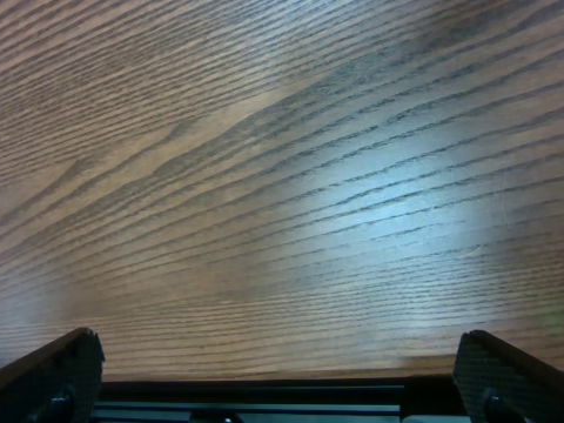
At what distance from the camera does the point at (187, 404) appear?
31.2 centimetres
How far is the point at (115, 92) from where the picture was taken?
18.4 centimetres
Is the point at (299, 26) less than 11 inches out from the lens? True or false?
true
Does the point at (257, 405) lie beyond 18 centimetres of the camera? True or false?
true
